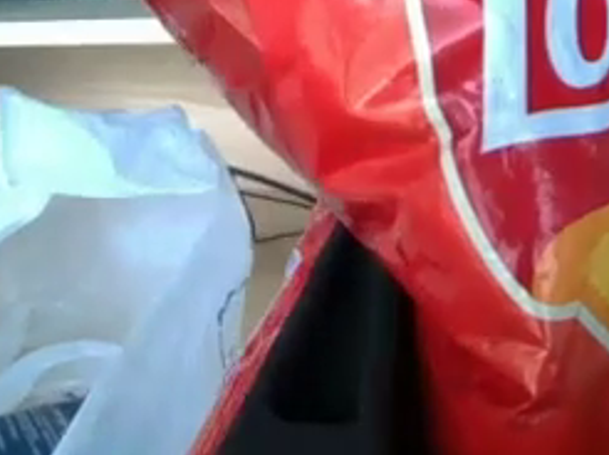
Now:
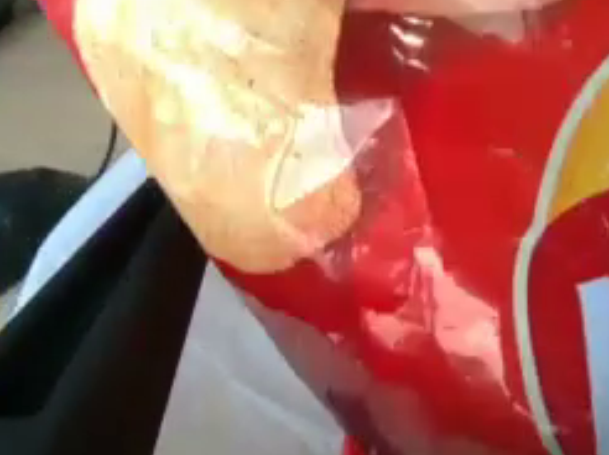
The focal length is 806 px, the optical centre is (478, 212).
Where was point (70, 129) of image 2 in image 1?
out of view
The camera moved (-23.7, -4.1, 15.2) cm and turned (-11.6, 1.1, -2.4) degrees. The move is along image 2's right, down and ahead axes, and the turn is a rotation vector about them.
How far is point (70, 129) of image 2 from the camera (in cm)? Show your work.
Same point in image 1: out of view, so can't triangulate
Depth by eye ≈ 41.9 cm
